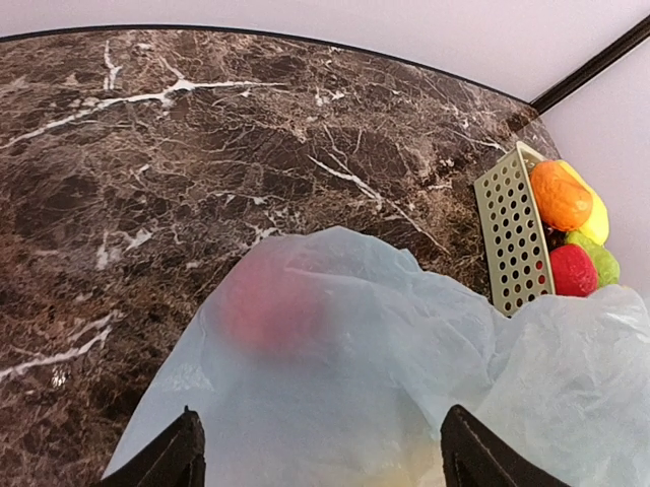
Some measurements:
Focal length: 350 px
Prompt: From the fingertips, how far forward (along the gripper axis) is the yellow mango-like fruit at (594,228)?
1: 235 mm
2: 161 mm
Response: 1

Prompt: Robot, is the red fruit at (574,271) under 200 mm from your finger tips?
1: No
2: Yes
Response: 1

Prompt: left or right to line up w/ the yellow mango-like fruit at (594,228)?
1: right
2: left
Response: 1

